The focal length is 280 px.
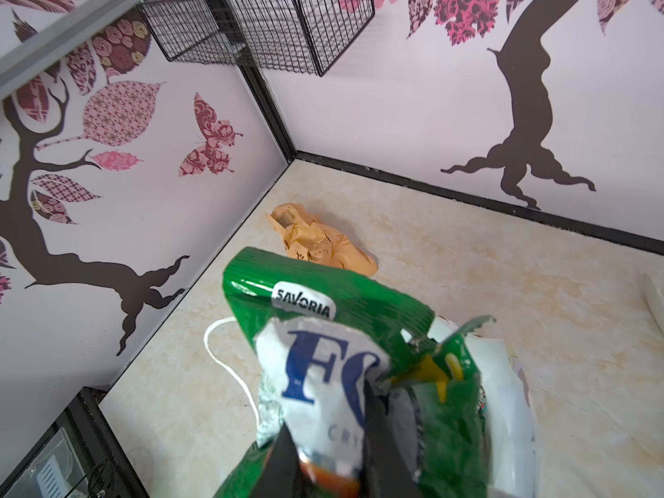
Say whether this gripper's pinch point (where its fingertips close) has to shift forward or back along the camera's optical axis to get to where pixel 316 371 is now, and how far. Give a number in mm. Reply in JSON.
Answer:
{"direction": "back", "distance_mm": 25}

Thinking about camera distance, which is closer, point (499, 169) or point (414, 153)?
point (499, 169)

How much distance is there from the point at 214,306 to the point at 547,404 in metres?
0.607

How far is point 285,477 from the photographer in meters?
0.058

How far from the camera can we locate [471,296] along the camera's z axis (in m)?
0.478

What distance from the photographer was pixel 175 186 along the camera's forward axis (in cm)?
63.6

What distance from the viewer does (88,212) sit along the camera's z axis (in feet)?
1.727

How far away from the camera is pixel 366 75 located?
0.531 m

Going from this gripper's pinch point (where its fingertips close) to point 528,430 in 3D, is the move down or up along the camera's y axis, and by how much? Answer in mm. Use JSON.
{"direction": "down", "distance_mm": 60}

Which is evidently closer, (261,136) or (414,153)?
(414,153)

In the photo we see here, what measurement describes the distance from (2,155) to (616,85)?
2.875 feet

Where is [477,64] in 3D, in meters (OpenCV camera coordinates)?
(0.225, -0.267, 0.417)

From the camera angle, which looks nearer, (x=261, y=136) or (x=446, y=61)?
(x=446, y=61)

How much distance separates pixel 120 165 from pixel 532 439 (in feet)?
2.295

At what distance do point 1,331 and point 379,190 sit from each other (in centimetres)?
75.0

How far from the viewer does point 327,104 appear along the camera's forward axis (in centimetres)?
64.2

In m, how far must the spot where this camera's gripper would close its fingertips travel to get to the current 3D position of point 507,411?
0.155

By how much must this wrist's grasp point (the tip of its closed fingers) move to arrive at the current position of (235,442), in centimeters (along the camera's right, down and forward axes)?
(-15.8, 25.0, 37.6)

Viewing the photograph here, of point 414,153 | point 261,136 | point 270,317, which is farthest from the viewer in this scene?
point 261,136

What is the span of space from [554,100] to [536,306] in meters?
0.292

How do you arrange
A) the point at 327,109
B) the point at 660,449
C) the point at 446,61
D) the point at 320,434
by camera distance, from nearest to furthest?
the point at 320,434 → the point at 660,449 → the point at 446,61 → the point at 327,109

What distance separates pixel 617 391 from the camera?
36.7cm

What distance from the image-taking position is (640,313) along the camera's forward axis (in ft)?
1.309

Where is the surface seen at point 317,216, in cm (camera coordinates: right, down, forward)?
(-3.5, -7.4, 66.0)

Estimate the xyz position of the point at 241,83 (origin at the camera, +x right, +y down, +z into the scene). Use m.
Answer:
(-0.223, -0.385, 0.674)

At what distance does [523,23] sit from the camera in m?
0.352

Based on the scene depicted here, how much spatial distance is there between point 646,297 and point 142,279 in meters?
0.924
